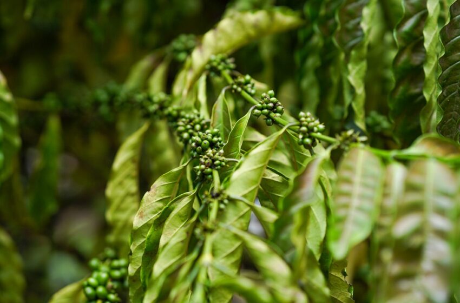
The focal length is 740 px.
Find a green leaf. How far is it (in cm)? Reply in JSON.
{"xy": [124, 191], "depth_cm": 87.0}
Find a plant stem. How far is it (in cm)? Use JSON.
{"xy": [273, 114], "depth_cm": 70.3}
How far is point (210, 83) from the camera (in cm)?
85.9
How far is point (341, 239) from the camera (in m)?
0.553
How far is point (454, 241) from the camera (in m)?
0.536
